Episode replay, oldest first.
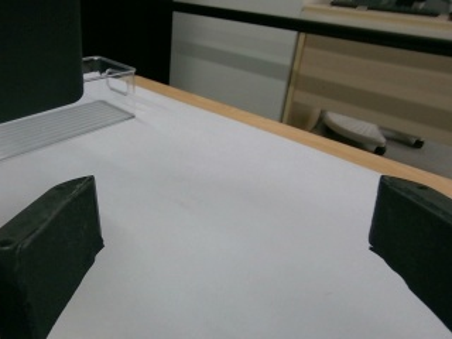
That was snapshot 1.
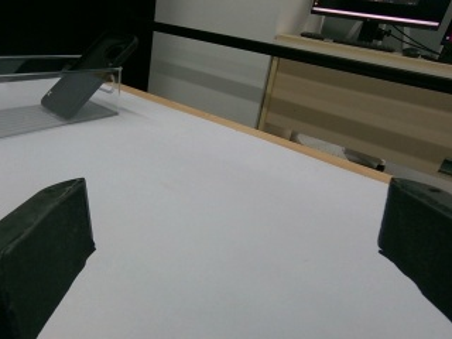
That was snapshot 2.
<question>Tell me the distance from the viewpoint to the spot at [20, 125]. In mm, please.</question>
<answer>361</answer>
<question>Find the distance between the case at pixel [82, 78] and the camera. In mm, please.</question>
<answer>405</answer>
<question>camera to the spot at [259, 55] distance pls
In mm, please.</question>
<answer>1490</answer>
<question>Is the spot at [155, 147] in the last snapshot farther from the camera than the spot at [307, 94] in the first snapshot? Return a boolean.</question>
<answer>false</answer>
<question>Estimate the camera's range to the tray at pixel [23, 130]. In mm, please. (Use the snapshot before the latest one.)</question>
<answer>390</answer>
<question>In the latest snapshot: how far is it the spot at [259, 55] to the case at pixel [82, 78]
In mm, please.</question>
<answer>1217</answer>
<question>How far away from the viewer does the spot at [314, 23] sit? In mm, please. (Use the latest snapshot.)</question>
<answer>1839</answer>
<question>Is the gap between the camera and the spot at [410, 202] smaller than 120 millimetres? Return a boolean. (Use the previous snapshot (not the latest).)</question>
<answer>true</answer>
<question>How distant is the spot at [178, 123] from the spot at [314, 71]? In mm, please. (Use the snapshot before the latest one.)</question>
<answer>1144</answer>
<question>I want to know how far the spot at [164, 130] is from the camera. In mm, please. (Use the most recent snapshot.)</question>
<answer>456</answer>
